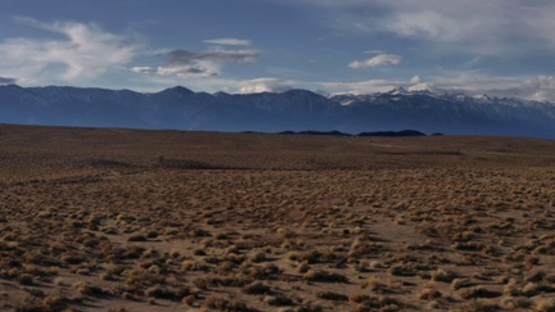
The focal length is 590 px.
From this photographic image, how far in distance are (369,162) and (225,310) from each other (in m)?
66.1

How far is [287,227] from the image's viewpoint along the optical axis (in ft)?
85.2

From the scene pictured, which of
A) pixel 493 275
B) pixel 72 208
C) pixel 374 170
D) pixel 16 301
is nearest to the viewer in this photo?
pixel 16 301

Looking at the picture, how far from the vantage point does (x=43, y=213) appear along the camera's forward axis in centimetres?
2955

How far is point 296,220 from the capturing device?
1116 inches

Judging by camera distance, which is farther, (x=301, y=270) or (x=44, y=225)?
(x=44, y=225)

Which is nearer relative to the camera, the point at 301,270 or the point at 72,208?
the point at 301,270

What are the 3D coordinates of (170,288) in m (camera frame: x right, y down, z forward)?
(-2.82, 3.48, 15.44)

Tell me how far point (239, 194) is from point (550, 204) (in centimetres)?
1831

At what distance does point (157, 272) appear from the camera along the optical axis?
17.2m

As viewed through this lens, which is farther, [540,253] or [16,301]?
[540,253]

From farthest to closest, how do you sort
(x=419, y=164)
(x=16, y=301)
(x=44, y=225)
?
(x=419, y=164), (x=44, y=225), (x=16, y=301)

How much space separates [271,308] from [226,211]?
17829 mm

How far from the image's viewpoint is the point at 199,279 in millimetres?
16250

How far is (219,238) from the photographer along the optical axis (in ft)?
77.1

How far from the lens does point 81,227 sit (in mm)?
26199

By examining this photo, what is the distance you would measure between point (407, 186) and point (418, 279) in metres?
25.4

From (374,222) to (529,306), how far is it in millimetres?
12932

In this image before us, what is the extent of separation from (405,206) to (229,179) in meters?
22.9

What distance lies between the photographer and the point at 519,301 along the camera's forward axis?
14247 millimetres

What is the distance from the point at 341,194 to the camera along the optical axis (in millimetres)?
37763

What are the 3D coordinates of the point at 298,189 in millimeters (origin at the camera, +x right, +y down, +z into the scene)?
(1485, 2383, 42407)

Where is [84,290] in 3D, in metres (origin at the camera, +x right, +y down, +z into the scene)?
(-4.84, 3.38, 14.56)
